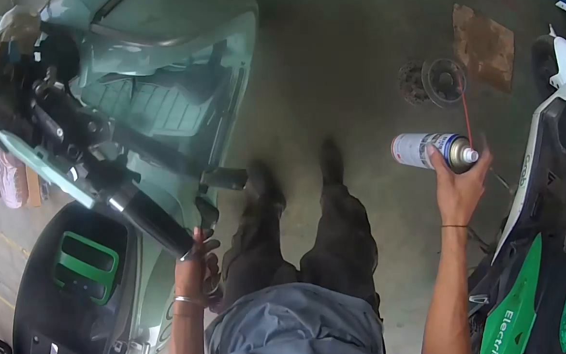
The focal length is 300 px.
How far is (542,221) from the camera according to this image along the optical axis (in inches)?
33.73

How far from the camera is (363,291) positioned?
0.508 meters

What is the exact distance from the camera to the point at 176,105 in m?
0.668

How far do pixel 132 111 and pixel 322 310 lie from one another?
0.634 metres

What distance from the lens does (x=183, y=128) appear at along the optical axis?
64.7 centimetres

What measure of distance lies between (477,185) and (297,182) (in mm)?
962

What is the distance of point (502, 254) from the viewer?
91.3 centimetres

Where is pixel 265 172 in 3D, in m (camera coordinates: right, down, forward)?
(-0.077, -0.020, 1.301)

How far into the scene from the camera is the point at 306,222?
138.9 centimetres

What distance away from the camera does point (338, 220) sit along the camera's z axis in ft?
2.497

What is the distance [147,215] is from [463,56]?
4.808 feet

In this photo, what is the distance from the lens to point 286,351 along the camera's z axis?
33.5 centimetres

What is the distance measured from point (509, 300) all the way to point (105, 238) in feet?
4.270

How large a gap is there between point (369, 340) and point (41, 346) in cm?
72.0

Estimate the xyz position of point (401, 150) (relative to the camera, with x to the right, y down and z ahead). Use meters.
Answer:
(0.234, -0.056, 0.557)

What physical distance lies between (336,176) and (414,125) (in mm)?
435

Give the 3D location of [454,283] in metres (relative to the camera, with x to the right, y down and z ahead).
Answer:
(0.254, 0.145, 0.361)

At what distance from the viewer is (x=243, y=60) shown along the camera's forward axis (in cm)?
81.4
